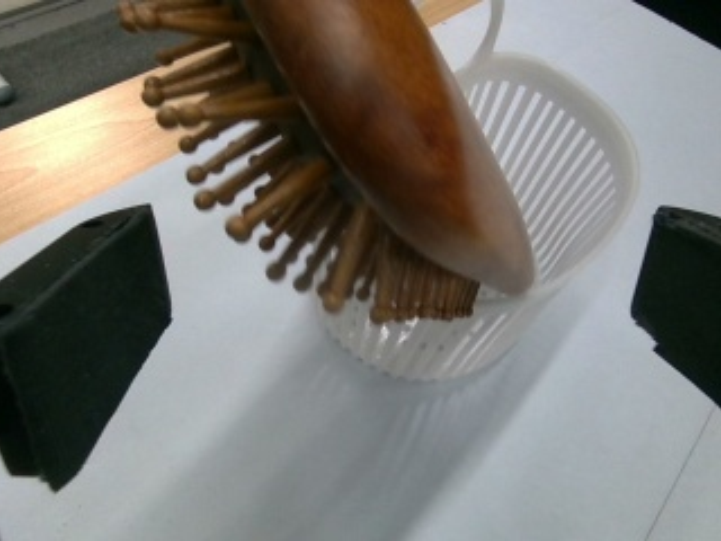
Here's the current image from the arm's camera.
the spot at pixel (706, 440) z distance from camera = 9.0 inches
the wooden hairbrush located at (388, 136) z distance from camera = 2.0 inches
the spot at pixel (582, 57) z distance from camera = 15.6 inches
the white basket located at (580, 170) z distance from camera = 8.5 inches
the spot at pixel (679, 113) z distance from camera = 14.5 inches
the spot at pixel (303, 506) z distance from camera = 7.6 inches
